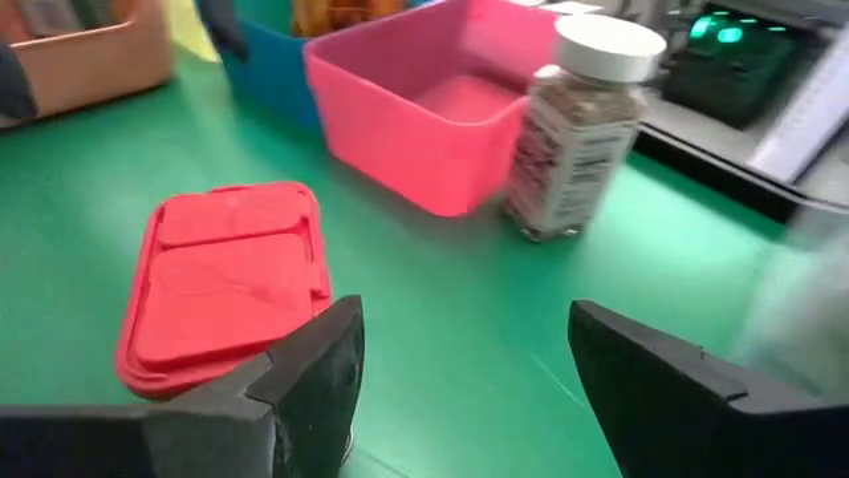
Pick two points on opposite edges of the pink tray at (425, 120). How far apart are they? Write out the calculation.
Physical span ≈ 13.0 cm
Edge pixels: (307, 43), (521, 124)
Span in pixels = √((521 − 307)² + (124 − 43)²) = 229 px
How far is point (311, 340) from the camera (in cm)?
8.1
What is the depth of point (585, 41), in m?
0.176
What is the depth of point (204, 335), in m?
0.091
